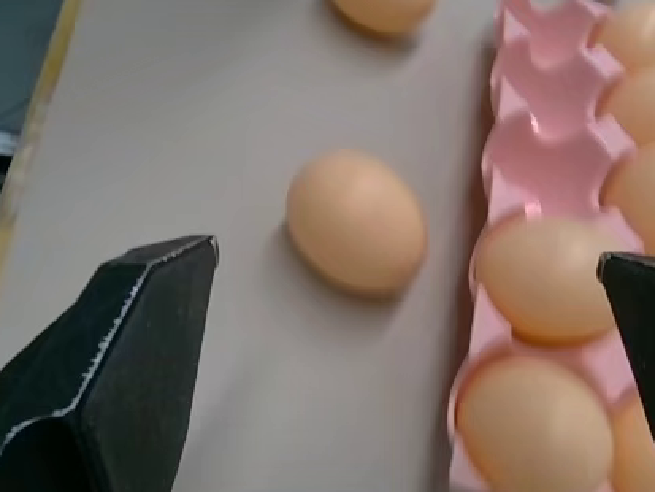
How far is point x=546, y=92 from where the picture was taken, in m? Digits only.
0.262
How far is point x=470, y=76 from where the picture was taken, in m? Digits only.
0.275
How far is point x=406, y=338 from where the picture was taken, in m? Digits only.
0.205
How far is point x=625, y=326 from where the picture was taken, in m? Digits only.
0.094
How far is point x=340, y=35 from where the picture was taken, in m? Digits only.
0.264
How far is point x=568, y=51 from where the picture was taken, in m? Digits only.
0.277
